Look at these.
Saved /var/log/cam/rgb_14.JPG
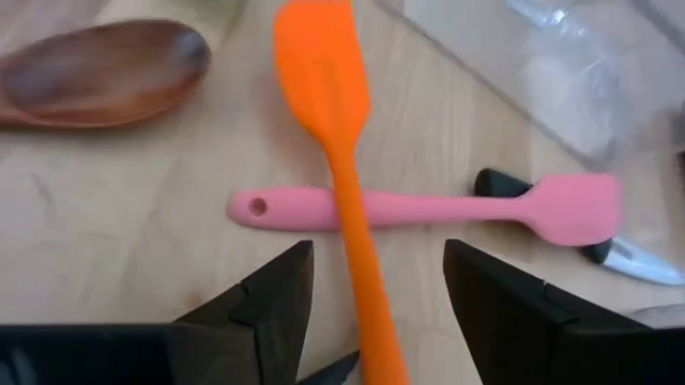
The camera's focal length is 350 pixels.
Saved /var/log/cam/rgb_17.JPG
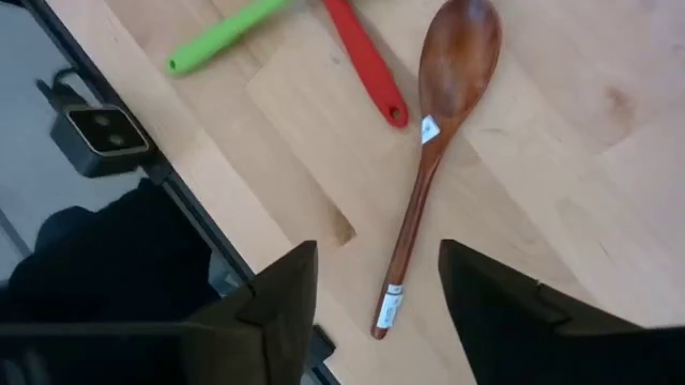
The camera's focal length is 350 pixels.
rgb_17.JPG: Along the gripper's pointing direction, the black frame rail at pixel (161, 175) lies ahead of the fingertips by seventeen centimetres.
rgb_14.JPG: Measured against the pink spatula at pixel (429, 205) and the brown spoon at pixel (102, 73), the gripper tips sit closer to the pink spatula.
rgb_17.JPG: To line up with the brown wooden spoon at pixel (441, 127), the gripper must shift right.
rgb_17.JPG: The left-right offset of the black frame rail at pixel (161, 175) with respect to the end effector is sixteen centimetres left.
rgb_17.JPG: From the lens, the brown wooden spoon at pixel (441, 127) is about twenty-one centimetres away.
